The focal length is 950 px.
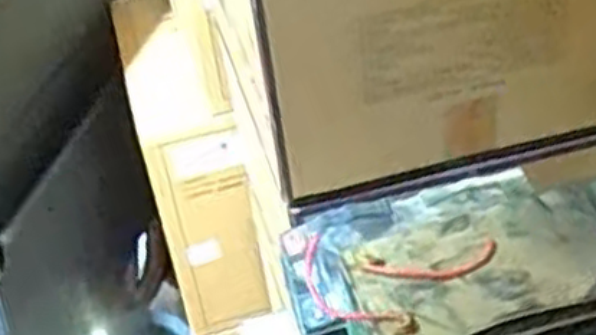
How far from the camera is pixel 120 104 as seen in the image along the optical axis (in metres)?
1.374

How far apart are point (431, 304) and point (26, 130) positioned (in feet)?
3.382

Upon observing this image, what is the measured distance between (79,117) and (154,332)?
1.226 feet

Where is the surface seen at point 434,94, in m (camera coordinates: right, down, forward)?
(0.112, -0.060, 0.781)

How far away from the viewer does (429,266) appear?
1.697 ft

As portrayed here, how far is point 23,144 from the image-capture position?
55.89 inches

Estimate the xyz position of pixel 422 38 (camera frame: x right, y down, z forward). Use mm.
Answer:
(97, -100, 741)

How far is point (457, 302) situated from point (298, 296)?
16.5 centimetres

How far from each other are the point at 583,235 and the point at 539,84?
0.986 feet

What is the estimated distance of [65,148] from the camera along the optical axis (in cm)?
139.2

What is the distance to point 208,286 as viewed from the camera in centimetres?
134.0

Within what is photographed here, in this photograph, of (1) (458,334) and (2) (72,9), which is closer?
(1) (458,334)

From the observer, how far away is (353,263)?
1.744 feet

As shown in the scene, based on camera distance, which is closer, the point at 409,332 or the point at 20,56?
the point at 409,332

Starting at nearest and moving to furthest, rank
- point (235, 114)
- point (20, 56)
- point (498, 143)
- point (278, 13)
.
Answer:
point (278, 13) < point (498, 143) < point (235, 114) < point (20, 56)

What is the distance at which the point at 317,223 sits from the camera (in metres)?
0.662

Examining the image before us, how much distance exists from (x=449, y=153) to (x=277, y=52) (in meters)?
0.182

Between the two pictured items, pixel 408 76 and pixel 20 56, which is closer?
pixel 408 76

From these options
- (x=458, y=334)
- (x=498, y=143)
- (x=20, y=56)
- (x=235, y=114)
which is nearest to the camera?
(x=458, y=334)

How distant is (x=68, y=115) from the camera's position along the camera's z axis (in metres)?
1.432

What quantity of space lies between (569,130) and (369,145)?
0.182 meters

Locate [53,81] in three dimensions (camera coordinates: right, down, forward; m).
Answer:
(-0.346, -0.121, 1.385)

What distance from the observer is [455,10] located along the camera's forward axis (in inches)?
28.88
